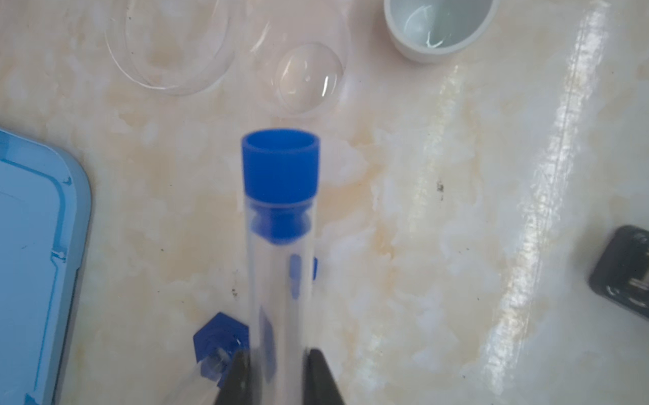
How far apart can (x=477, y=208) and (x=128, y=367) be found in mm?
233

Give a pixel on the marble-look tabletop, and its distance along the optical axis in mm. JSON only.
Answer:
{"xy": [487, 213], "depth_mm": 185}

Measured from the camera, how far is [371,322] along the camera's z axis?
19.7 centimetres

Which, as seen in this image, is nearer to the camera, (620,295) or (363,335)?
(620,295)

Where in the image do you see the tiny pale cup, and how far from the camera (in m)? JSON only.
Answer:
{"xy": [440, 0], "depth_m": 0.164}

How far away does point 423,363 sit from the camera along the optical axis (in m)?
0.20

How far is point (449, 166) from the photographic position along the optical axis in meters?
0.19

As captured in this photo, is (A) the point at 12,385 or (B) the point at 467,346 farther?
(A) the point at 12,385

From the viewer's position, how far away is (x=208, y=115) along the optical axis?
0.659 ft

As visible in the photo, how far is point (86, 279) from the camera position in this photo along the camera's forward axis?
221 mm

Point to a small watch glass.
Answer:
(310, 79)

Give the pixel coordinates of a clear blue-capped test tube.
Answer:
[279,282]

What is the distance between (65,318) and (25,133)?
13.0cm

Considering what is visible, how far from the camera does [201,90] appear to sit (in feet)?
0.66

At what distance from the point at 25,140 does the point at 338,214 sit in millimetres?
221

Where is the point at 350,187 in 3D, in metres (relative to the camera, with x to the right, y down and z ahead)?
(0.013, -0.009, 0.193)

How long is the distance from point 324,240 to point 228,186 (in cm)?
6.5

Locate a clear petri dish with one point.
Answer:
(176,23)

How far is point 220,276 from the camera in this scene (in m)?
0.21

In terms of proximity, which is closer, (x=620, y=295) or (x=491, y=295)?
(x=620, y=295)

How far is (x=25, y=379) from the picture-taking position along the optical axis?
0.23 metres

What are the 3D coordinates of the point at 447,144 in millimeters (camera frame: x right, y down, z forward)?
(62, -29, 185)
